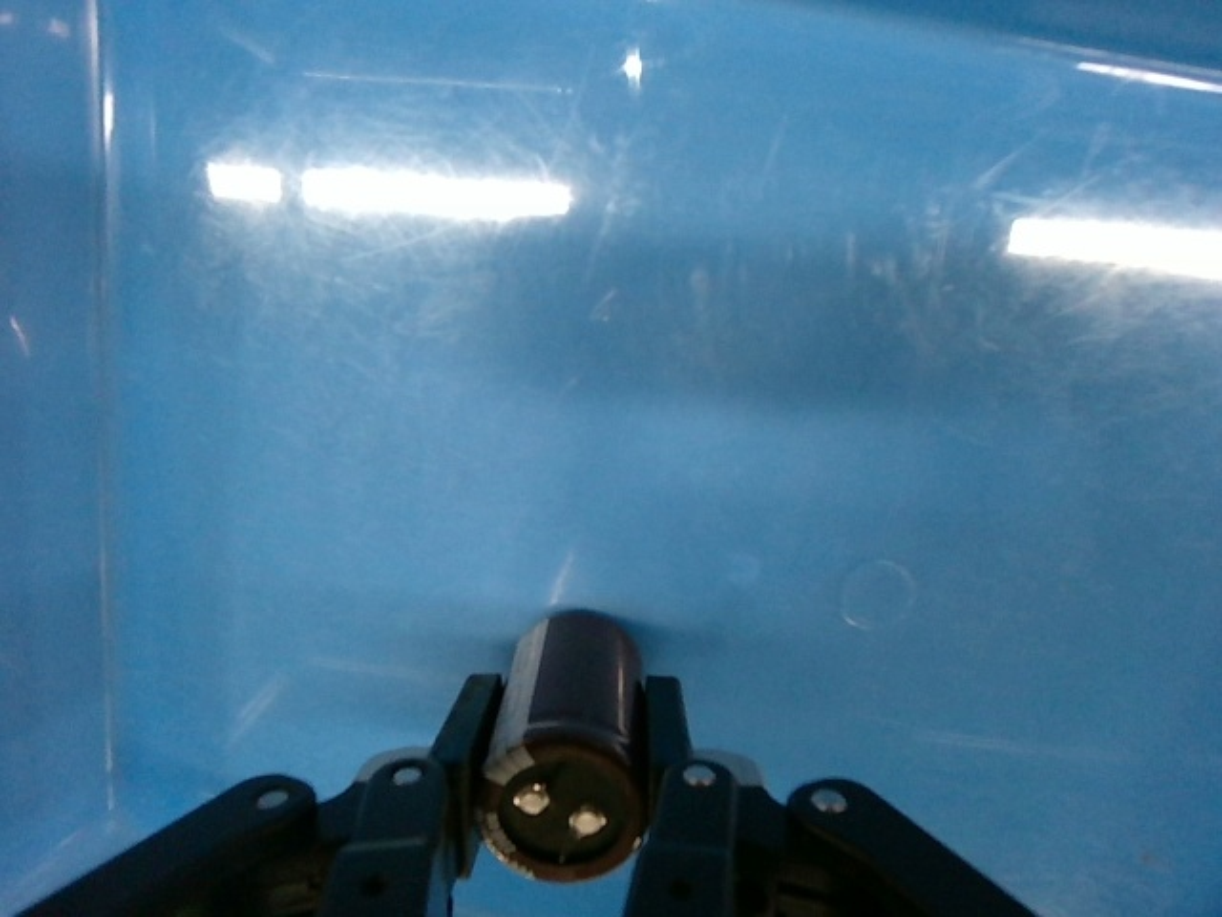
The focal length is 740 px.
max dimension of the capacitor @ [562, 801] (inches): 2
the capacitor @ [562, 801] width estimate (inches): 1
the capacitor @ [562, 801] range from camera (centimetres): 13
